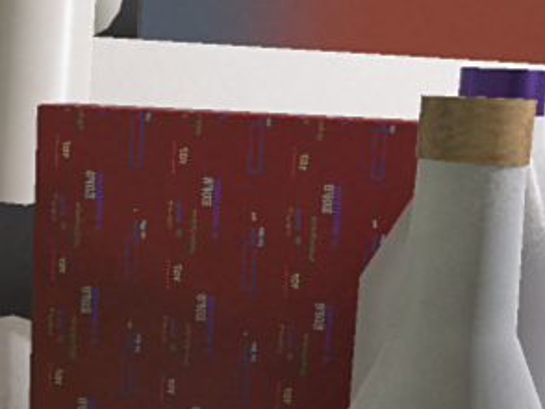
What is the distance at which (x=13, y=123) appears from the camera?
73.2 centimetres

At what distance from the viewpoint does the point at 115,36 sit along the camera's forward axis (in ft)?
3.745

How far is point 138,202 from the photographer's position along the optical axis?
48.2 cm

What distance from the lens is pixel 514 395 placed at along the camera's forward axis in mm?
292

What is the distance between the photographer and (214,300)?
19.13 inches

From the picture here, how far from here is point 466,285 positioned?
0.952ft

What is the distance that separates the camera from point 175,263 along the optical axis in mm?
484
